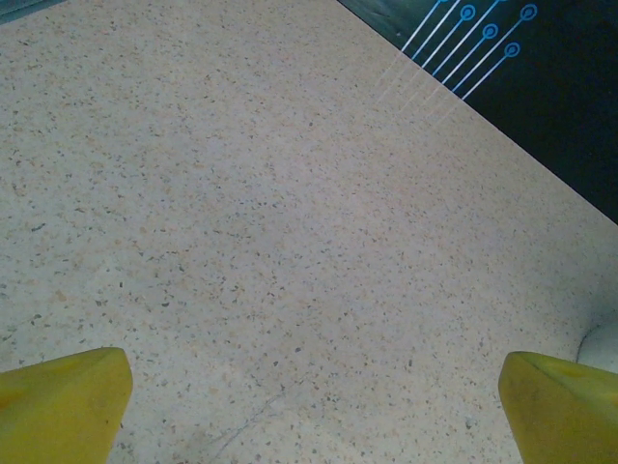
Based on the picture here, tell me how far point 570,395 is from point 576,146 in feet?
1.88

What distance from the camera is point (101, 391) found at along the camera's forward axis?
0.08 meters

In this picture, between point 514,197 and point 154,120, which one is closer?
point 154,120

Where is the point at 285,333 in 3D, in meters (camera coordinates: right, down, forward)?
(-0.016, 0.069, 0.257)

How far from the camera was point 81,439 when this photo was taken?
77 mm

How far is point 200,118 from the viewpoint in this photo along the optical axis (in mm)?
311

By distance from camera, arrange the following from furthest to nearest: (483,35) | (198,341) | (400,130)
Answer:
(483,35)
(400,130)
(198,341)

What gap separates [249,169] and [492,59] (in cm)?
38.1

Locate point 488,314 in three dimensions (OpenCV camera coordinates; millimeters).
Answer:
(169, 78, 353)

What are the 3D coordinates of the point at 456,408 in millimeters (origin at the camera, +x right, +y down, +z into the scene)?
(114, 137, 289)

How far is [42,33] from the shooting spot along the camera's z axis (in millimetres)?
282

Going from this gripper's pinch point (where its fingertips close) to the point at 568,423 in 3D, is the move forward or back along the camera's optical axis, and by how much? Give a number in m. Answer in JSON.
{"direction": "back", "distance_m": 0.025}

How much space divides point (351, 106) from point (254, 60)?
0.371 feet

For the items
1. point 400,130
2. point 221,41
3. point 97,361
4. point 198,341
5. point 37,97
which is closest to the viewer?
point 97,361

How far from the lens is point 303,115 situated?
0.37m

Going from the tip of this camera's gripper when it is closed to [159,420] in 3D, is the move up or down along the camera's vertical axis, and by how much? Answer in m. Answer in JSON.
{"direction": "down", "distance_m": 0.068}

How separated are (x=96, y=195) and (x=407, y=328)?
25.0cm

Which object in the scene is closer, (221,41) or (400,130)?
(221,41)

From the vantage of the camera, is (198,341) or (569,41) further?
(569,41)

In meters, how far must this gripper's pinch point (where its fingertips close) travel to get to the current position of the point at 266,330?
0.17

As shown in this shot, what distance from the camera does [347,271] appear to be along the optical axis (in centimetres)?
30.5

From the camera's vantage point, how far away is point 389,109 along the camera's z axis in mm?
440

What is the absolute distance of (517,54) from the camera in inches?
18.56

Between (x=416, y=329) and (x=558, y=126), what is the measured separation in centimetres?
39.3

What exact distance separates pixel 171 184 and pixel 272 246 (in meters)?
0.09

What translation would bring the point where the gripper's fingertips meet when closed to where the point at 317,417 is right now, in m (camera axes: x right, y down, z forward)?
(0.004, 0.085, 0.147)

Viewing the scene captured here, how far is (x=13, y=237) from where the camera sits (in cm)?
21.2
